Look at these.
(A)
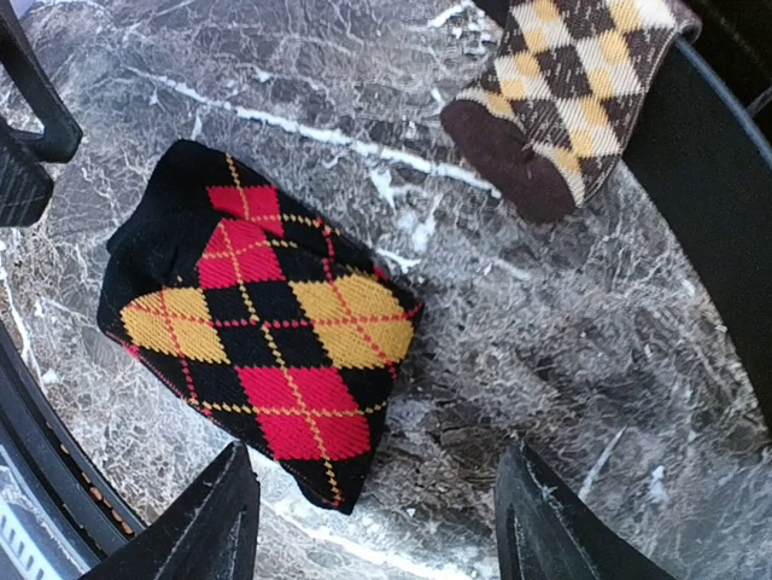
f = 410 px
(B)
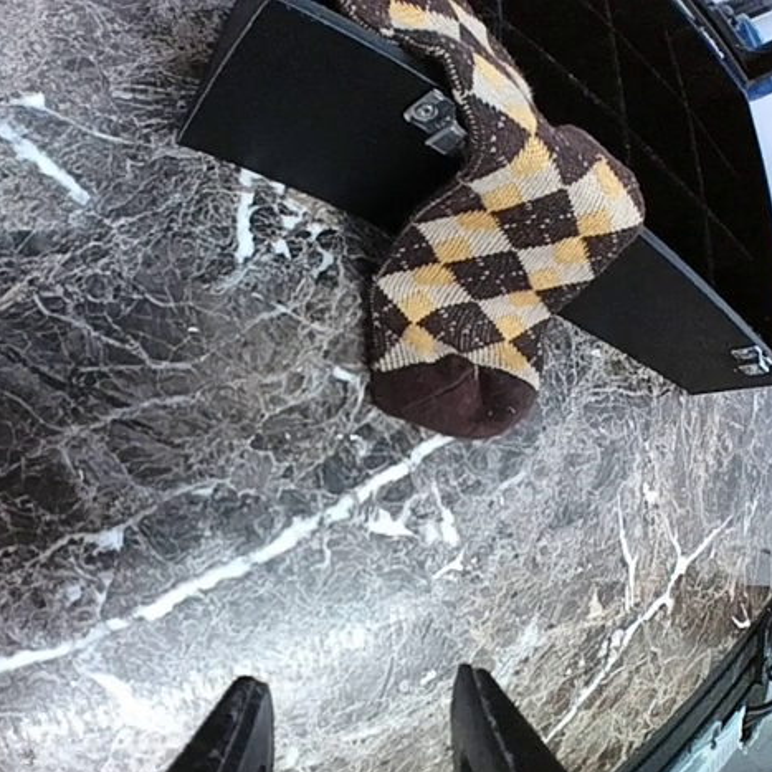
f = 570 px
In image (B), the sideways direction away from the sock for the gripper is left.
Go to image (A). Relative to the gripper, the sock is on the right.
